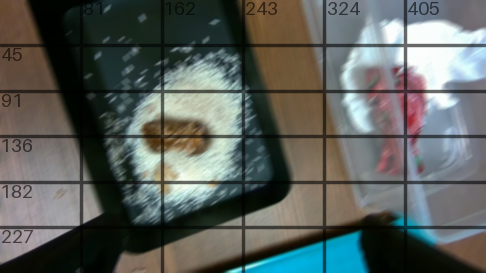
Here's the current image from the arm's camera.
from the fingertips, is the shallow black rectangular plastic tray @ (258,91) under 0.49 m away yes
